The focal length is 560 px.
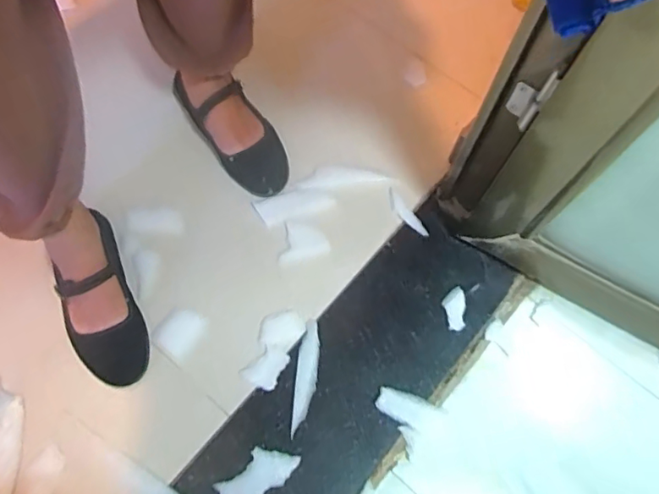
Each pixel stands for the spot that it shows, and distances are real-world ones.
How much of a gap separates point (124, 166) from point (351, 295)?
14.61 inches

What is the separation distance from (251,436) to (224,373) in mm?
87

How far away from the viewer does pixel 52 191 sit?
572 mm

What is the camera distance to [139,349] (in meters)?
0.723

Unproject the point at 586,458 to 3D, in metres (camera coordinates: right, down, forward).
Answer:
(0.324, 0.266, 0.703)

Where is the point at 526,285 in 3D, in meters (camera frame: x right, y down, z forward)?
(0.271, 0.053, 0.767)

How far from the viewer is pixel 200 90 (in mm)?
778

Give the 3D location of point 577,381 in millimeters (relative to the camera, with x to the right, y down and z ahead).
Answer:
(326, 178, 734)

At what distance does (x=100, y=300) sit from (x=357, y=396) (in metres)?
0.345

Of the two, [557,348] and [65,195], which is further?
[557,348]

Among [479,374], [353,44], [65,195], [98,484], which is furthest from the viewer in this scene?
[353,44]

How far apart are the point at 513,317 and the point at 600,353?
124 mm

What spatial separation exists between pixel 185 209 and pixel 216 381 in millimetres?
245

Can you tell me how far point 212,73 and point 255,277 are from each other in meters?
0.272

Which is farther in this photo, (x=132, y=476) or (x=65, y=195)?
(x=132, y=476)

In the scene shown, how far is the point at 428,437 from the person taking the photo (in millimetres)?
704

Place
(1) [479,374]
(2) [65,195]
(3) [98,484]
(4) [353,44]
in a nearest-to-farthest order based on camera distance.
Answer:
(2) [65,195]
(3) [98,484]
(1) [479,374]
(4) [353,44]

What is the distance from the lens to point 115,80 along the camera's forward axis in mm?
835

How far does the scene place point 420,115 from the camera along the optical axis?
2.873 ft

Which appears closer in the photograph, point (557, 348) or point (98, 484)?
point (98, 484)

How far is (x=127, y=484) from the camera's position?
661mm

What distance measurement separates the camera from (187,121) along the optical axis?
0.840 metres

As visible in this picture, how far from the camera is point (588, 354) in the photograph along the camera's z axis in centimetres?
74.5
